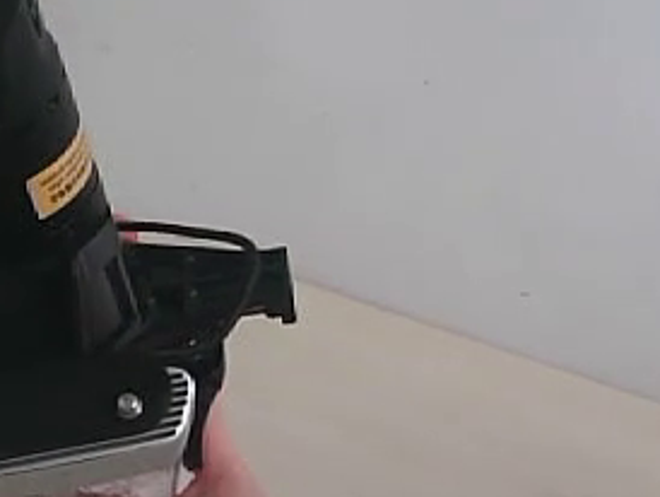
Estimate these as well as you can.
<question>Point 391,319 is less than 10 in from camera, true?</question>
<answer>no</answer>
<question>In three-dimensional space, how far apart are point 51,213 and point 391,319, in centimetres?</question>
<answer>It's about 49.1 cm.</answer>
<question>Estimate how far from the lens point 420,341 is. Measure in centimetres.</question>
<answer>Maybe 78.9 cm.</answer>
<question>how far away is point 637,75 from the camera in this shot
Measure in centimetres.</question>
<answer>Somewhere near 69.6 cm.</answer>
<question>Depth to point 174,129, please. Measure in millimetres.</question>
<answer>I'd say 839 mm.</answer>
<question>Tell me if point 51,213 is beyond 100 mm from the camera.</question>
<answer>yes</answer>
